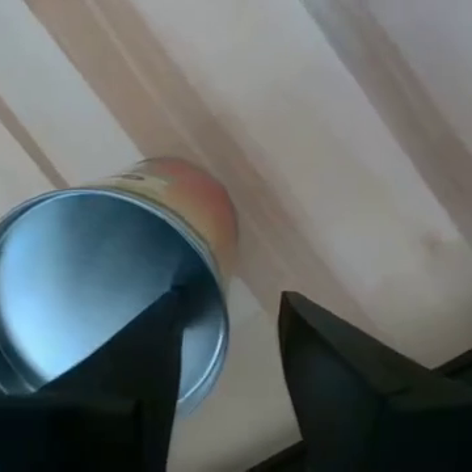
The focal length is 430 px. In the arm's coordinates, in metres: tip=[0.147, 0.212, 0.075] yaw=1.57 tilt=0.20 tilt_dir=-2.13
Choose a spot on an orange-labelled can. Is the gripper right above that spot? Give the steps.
Orange-labelled can: pixel (100, 308)
Spot straight below the gripper: (230, 312)
Error right in the picture: about -0.029 m
Error up in the picture: about 0.005 m
Picture right, in the arm's axes = (cos(yaw), sin(yaw)) = (cos(1.57), sin(1.57)) = (0.001, 1.000)
Picture up, in the arm's axes = (-sin(yaw), cos(yaw)) = (-1.000, 0.001)
Move = error right * picture right + error up * picture up = -0.029 * (0.001, 1.000) + 0.005 * (-1.000, 0.001) = (-0.005, -0.029) m
New position = tip + move = (0.147, 0.212) + (-0.005, -0.029) = (0.142, 0.183) m
Distance to move = sqrt((-0.005)^2 + (-0.029)^2) = 0.029 m
Lined up (within 0.02 m)? 0.029 >= 0.02, so no
